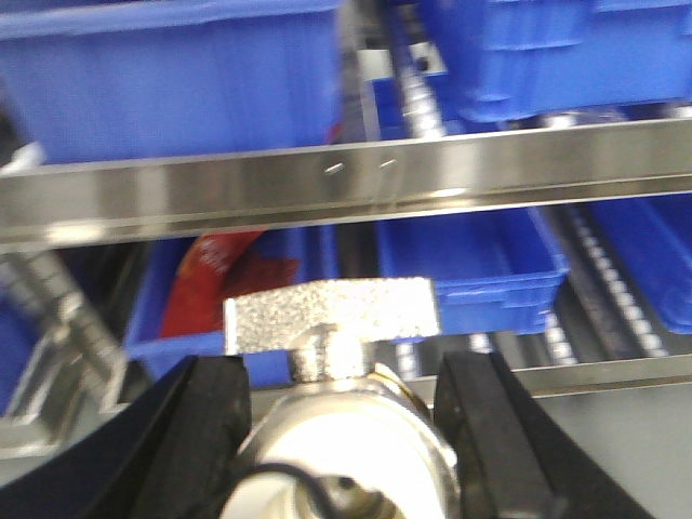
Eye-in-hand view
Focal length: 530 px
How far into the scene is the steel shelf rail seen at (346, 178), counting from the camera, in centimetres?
Around 57.5 centimetres.

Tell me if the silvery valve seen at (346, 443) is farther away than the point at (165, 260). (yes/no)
No.

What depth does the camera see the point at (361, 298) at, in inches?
Around 5.0 inches.

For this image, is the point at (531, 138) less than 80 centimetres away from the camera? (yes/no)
Yes.

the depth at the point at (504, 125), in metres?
Around 0.588 metres.

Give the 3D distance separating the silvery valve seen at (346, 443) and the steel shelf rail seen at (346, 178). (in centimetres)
Around 48.5 centimetres.

